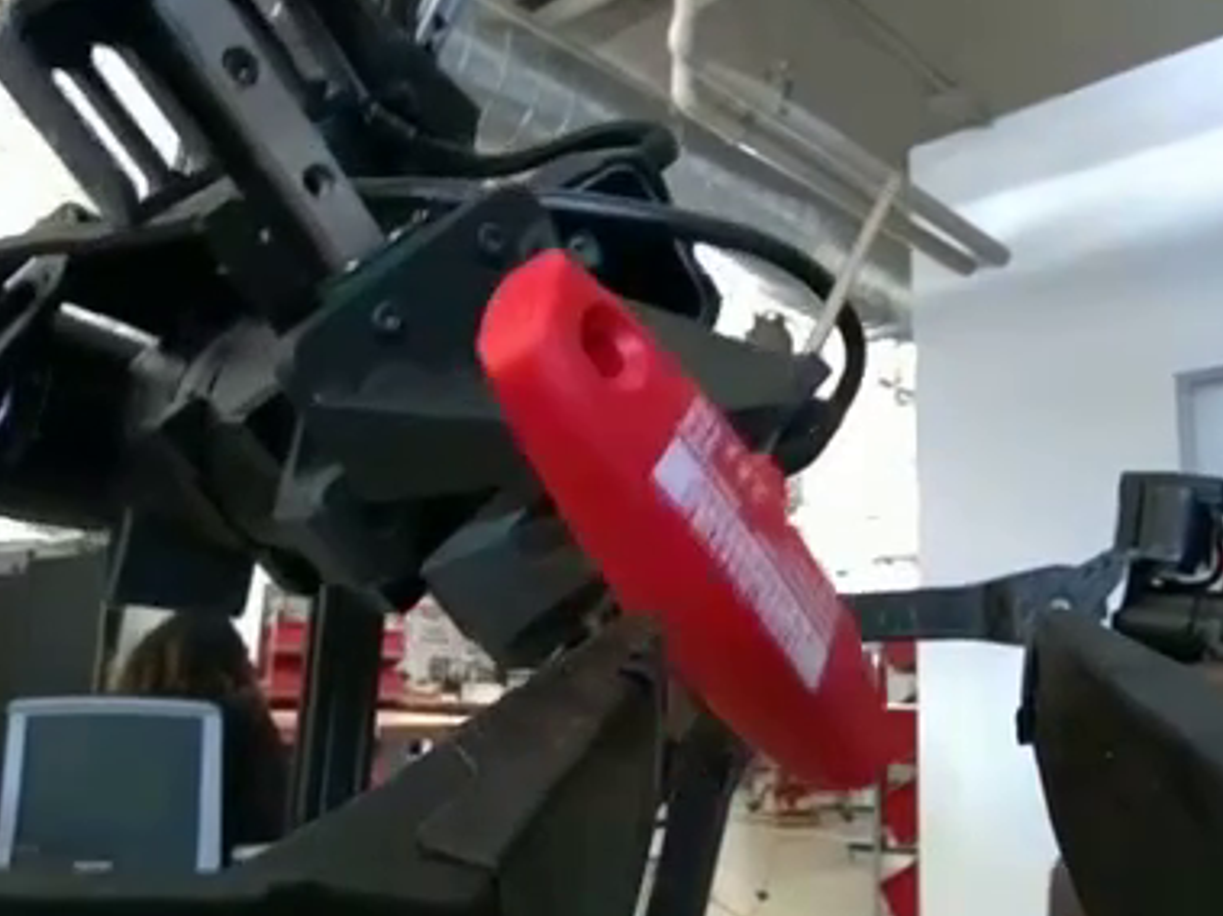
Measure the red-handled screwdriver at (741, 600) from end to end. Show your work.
Actual size ~ 7.4 cm
Endpoints: (520, 269), (866, 786)
Apparent size = sqrt((866 - 520)**2 + (786 - 269)**2) = 622 px
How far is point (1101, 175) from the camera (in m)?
3.520
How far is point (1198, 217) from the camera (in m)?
3.290
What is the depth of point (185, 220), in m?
0.171
